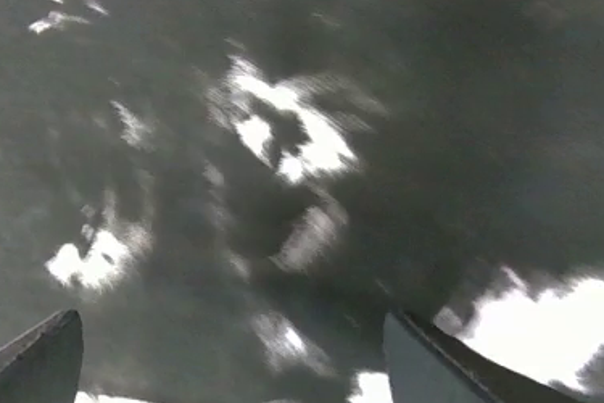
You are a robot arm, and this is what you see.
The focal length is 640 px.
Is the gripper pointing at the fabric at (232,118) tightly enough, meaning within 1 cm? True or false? false
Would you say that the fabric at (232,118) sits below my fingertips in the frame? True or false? false
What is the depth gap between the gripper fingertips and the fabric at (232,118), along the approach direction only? 49 mm
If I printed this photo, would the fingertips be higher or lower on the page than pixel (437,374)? higher
